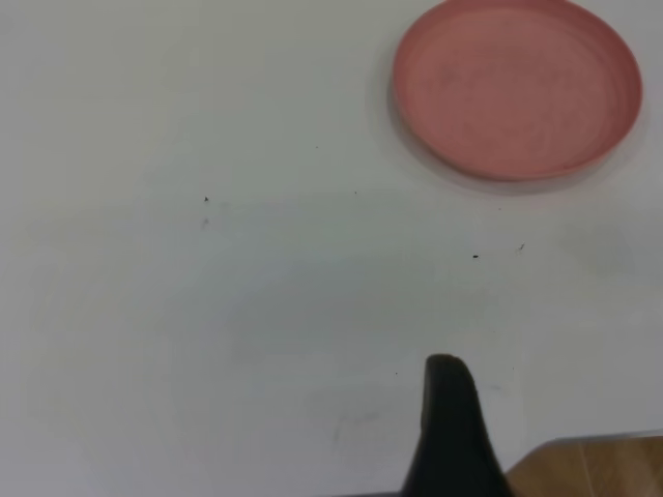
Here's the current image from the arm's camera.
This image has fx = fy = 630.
Input: Point (592, 218) closer than 30 cm to the lens?
A. Yes
B. No
Output: B. No
Input: Give the 3D distance separating point (628, 164) and point (33, 450).
A. 46.4 cm
B. 23.5 cm
Output: A. 46.4 cm
Input: Distance, point (0, 278) to point (544, 87)?
A. 44.2 cm
B. 86.7 cm
Output: A. 44.2 cm
